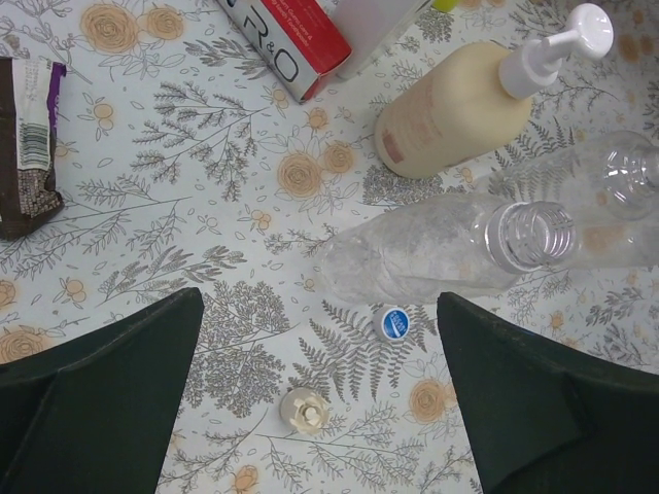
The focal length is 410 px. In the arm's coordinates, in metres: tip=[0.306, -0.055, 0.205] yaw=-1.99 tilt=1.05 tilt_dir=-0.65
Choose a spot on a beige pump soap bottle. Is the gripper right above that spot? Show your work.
Beige pump soap bottle: pixel (467, 107)
Going straight down, the gripper lands at: (234, 301)
Error right in the image ≈ 0.132 m
Error up in the image ≈ 0.130 m
Image right, in the arm's axes = (cos(yaw), sin(yaw)) = (cos(-1.99), sin(-1.99)) = (-0.407, -0.913)
Image up, in the arm's axes = (-sin(yaw), cos(yaw)) = (0.913, -0.407)
Move = error right * image right + error up * image up = 0.132 * (-0.407, -0.913) + 0.130 * (0.913, -0.407) = (0.065, -0.173) m
Goal = tip + move = (0.306, -0.055) + (0.065, -0.173) = (0.371, -0.228) m
Distance to move = sqrt(0.065^2 + (-0.173)^2) = 0.185 m
Lined up (within 0.02 m)? 0.185 >= 0.02, so no
